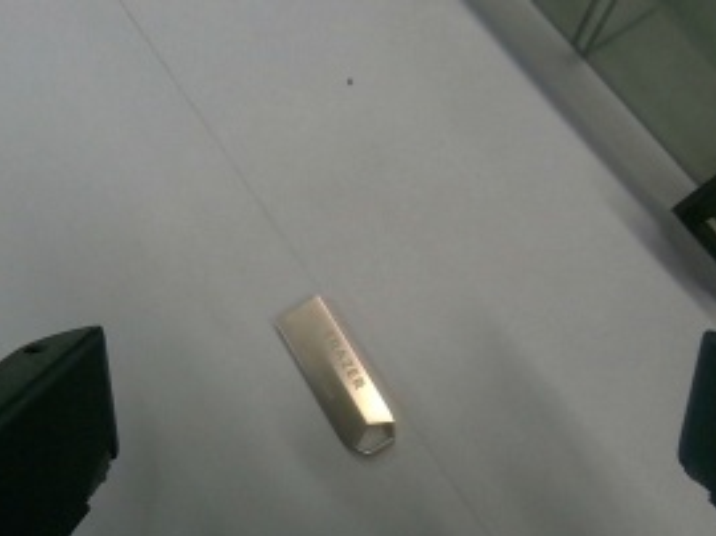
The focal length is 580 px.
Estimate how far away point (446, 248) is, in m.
0.141
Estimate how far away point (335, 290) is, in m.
0.141
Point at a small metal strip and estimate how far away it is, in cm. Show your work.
Location: (335, 372)
Edges: (298, 309), (380, 448)
Span in the image = sqrt((380 - 298)^2 + (448 - 309)^2) = 161 px
True span: about 3.8 cm
Depth = focal length * true span / span in the image = 580 * 3.8 / 161 = 13.7 cm
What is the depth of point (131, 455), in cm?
13.6
